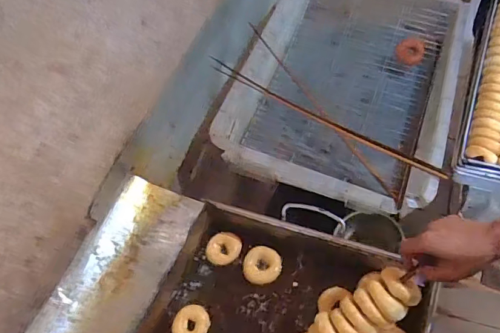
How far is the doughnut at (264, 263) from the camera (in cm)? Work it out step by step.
Edge pixels: (242, 265), (282, 265)
Physical span: about 7.9 cm
Apparent span = 282 - 242 = 40 px
Focal length: about 420 px
Distance from the camera = focal length * physical span / apparent span = 420 * 7.9 / 40 = 83.0 cm
